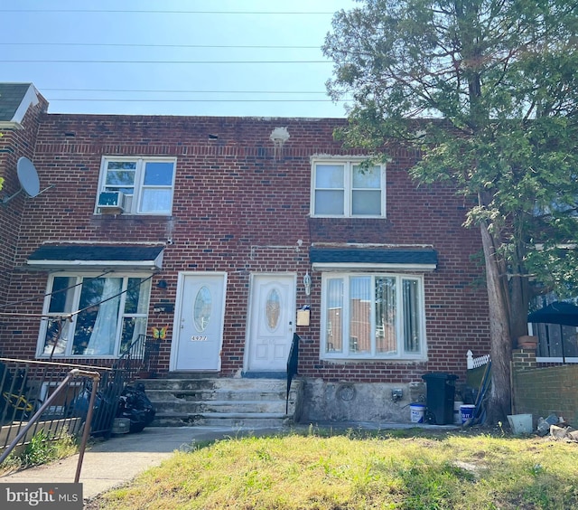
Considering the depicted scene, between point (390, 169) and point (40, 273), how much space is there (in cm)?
829

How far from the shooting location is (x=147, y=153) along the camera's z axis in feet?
40.2

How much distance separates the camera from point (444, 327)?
10828mm

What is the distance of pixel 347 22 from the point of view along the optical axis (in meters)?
9.84

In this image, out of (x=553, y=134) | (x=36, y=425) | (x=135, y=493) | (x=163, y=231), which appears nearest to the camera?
(x=135, y=493)

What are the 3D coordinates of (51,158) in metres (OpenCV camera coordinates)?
(-5.67, -2.30, 12.29)

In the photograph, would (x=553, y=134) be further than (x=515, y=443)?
Yes

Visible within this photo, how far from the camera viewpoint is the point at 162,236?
11.7 metres

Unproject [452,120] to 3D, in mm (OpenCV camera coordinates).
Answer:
(2836, -2334, 8945)

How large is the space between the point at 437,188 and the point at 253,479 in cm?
888

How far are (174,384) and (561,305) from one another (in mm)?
7374

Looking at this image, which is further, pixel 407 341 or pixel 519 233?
pixel 407 341

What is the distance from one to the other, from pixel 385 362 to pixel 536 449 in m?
4.99

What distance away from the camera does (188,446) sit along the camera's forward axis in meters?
6.44

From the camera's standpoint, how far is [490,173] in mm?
8312

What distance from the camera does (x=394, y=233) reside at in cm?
1148

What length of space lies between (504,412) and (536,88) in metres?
5.37

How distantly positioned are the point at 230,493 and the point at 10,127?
10640 mm

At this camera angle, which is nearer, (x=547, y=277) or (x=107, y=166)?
(x=547, y=277)

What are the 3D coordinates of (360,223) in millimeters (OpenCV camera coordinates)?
(1618, -702, 11586)

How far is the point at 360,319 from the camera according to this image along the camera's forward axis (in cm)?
1098

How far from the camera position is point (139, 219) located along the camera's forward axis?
11.8 meters

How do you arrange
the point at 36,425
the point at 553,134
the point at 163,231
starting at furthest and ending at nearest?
1. the point at 163,231
2. the point at 553,134
3. the point at 36,425
